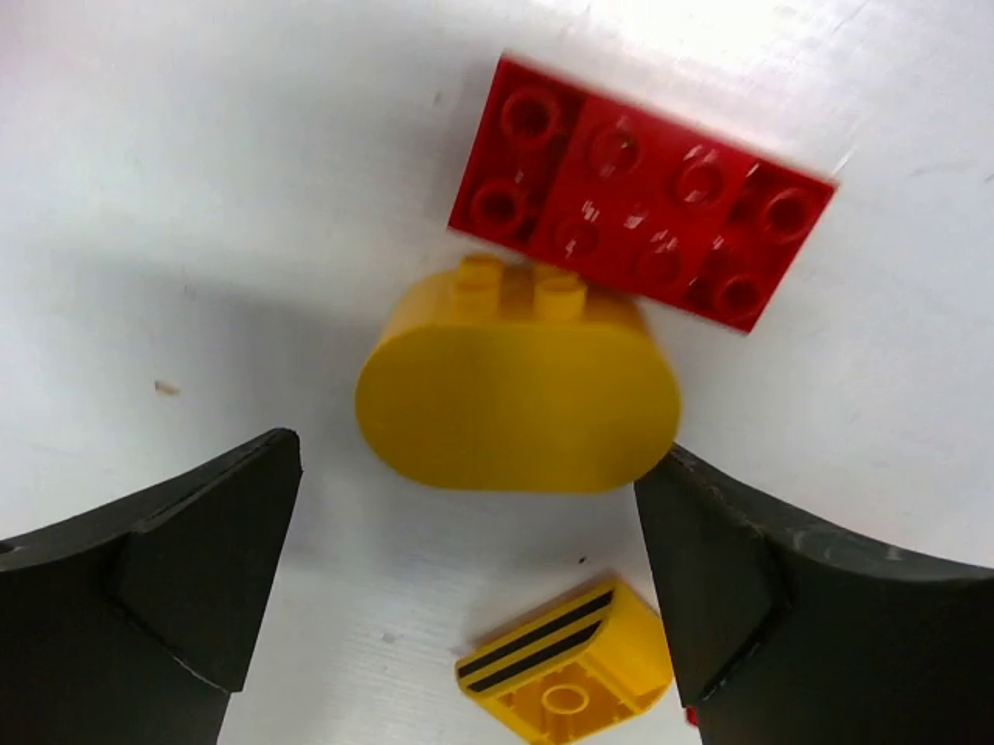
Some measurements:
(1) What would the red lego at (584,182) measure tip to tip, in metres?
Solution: around 0.062 metres
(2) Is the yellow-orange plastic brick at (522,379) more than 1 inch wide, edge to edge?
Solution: yep
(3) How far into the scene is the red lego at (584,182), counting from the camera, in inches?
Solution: around 4.2 inches
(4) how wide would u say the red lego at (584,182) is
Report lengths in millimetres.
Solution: around 30 millimetres
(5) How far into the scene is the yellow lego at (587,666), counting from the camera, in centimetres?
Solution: around 16.6 centimetres
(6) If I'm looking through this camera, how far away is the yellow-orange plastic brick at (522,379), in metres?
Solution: around 0.114 metres
